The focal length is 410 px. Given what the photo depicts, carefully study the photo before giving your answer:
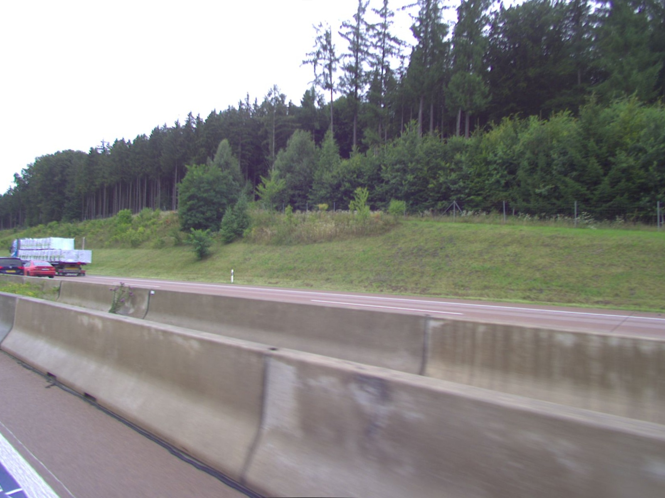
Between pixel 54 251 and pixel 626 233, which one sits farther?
pixel 54 251

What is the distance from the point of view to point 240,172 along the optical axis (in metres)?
74.1

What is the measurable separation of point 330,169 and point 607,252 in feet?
113

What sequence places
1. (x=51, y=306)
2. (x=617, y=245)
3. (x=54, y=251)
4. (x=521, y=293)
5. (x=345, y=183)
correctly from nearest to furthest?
(x=51, y=306) < (x=521, y=293) < (x=617, y=245) < (x=54, y=251) < (x=345, y=183)

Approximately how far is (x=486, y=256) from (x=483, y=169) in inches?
541

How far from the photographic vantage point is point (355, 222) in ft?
134

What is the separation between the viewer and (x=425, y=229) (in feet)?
115

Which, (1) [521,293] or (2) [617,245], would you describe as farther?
(2) [617,245]

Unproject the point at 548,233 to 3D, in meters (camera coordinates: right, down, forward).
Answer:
(14.33, -0.98, 28.41)

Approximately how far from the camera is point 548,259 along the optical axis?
2509cm

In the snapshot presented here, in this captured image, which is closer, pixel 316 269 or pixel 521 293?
pixel 521 293

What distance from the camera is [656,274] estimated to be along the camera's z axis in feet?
68.3

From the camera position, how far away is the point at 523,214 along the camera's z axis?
118 feet

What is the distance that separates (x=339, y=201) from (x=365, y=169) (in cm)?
494

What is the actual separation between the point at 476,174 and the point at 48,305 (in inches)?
1439

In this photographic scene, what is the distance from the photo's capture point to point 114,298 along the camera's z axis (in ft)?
28.8

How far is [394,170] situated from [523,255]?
2208 cm

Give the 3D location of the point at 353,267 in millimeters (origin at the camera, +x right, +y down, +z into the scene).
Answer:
(1586, 1372, 32024)

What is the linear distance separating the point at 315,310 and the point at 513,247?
19701 mm

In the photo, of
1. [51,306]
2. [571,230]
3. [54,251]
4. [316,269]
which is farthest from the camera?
[54,251]

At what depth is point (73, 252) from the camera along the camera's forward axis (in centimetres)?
3657

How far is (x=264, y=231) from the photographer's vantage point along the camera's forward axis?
155 ft

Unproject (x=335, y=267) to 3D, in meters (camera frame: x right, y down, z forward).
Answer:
(0.19, 1.43, 33.19)
